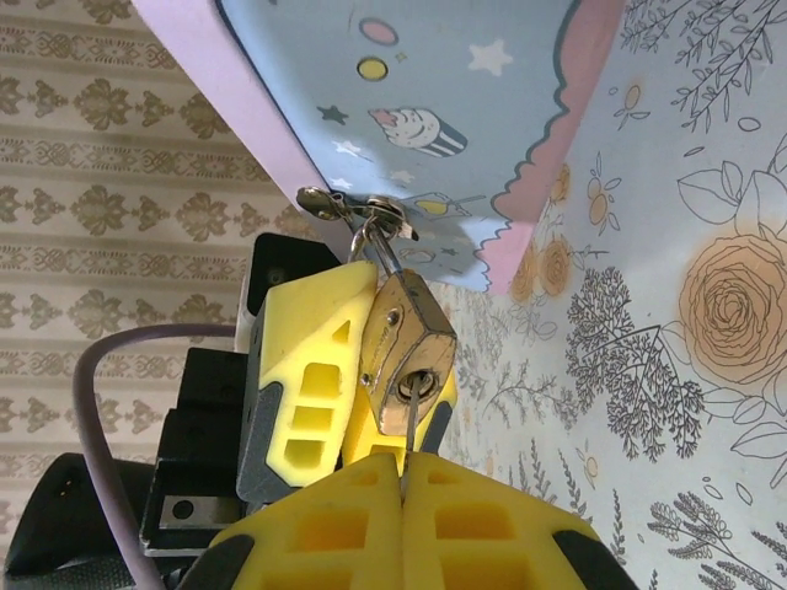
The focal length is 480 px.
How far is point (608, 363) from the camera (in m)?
0.18
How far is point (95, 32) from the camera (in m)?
0.63
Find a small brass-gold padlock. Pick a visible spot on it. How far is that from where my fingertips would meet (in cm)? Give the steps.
Where the fingertips would meet: at (403, 477), depth ~ 9.3 cm
Small brass-gold padlock: at (408, 344), depth ~ 10.3 cm
Forward = object depth - fingertip depth = 10.3 - 9.3 = 1.0 cm
Right of the fingertips ~ 0.1 cm
Down from the fingertips ~ -2.5 cm
Straight-line distance = sqrt(forward**2 + right**2 + down**2) = sqrt(1.0**2 + 0.1**2 + (-2.5)**2) = 2.7 cm
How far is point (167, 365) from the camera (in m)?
0.67
